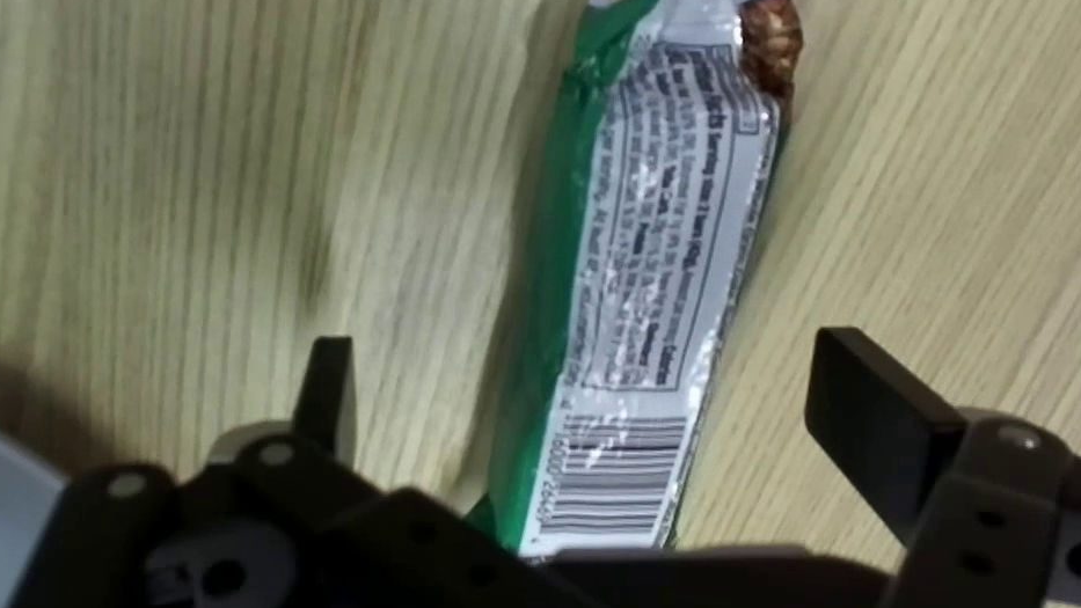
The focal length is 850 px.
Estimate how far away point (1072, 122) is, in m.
0.18
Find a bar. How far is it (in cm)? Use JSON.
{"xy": [659, 234], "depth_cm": 15.6}
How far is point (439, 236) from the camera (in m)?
0.18
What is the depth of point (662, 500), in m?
0.18
